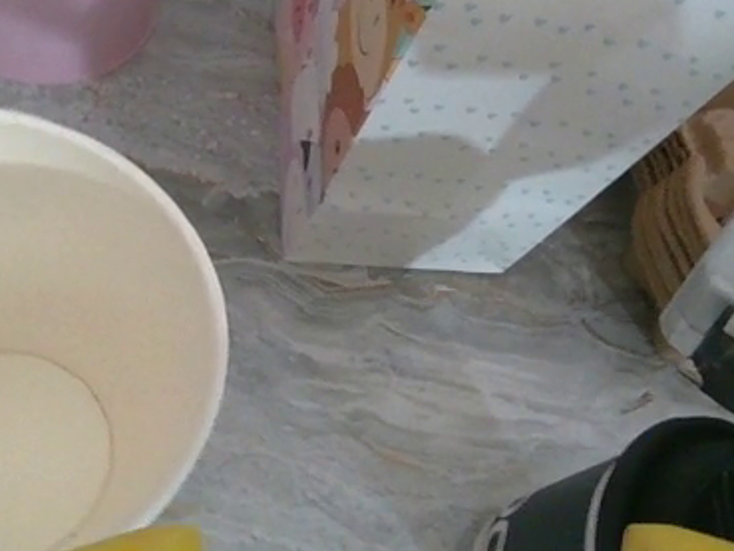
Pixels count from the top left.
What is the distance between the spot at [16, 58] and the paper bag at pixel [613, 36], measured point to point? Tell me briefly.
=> The distance is about 24.5 cm.
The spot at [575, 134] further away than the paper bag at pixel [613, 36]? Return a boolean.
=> True
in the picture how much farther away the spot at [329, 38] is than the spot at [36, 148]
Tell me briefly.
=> Roughly 14.6 cm farther from the camera.
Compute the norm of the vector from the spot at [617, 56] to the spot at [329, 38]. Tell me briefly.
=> Close to 11.2 cm.
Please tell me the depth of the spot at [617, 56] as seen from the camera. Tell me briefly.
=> The spot at [617, 56] sits about 23.8 cm away.
